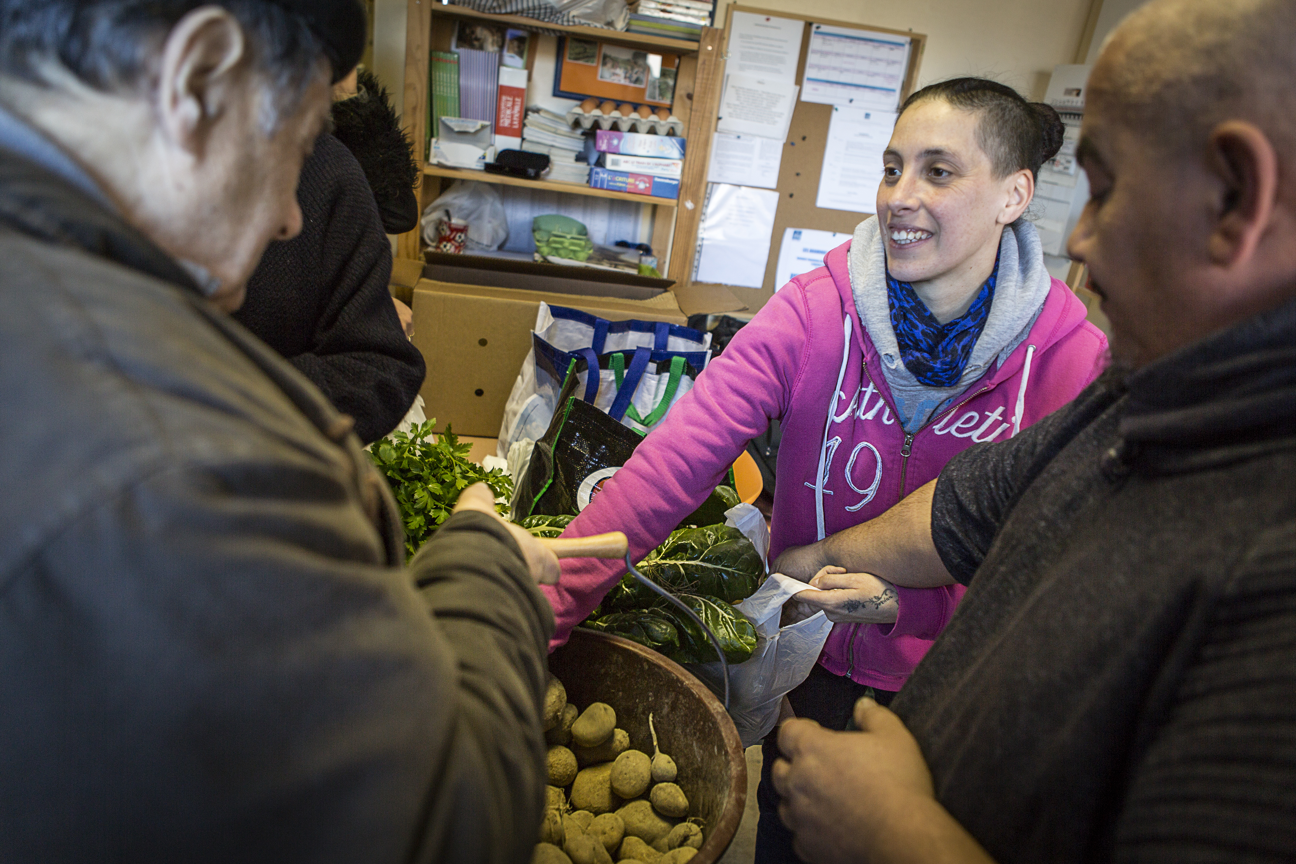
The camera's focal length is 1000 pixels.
the bunch of parsley_width	0.21 metres.
est. length of the cardboard box	0.59 metres.
Distance (the wooden shelf plank located at [542, 186], the white plastic bag located at [769, 658])	1.87 metres.
width of the blue patterned neck scarf in scene	0.18 metres.
the white plastic bag located at [769, 658] distance to camera	1.33 metres.
